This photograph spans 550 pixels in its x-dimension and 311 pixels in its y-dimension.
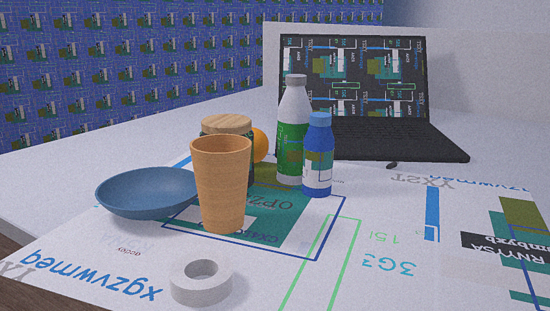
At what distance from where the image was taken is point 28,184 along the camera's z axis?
0.603m

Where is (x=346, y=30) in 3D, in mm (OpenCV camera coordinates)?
(204, -356, 1159)

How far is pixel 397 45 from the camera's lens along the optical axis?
0.949 meters

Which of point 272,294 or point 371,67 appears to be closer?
point 272,294

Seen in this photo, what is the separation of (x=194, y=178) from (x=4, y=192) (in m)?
0.273

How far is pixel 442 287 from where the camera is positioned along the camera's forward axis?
0.393m

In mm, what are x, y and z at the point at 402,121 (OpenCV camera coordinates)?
(286, -76, 912)

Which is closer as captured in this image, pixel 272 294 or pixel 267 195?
pixel 272 294

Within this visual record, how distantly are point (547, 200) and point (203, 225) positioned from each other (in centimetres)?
48.0

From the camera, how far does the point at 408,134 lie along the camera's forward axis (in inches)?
32.31

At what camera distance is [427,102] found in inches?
36.28

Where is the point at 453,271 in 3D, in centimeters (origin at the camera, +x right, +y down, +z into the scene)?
(18.4, 11.9, 41.8)

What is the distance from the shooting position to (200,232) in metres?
0.481

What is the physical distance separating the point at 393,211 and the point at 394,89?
1.526ft

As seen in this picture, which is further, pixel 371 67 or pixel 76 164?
pixel 371 67

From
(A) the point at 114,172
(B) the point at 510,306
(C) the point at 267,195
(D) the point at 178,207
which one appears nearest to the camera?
(B) the point at 510,306

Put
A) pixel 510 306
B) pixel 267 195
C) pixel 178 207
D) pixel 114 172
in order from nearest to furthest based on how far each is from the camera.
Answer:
pixel 510 306 < pixel 178 207 < pixel 267 195 < pixel 114 172

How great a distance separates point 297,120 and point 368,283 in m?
0.257

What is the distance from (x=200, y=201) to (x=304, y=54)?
57.8 centimetres

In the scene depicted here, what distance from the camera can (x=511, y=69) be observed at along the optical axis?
966mm

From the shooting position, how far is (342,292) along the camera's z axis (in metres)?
0.384

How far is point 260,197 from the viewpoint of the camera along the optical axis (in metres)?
0.570

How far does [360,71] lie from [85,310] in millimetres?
1309
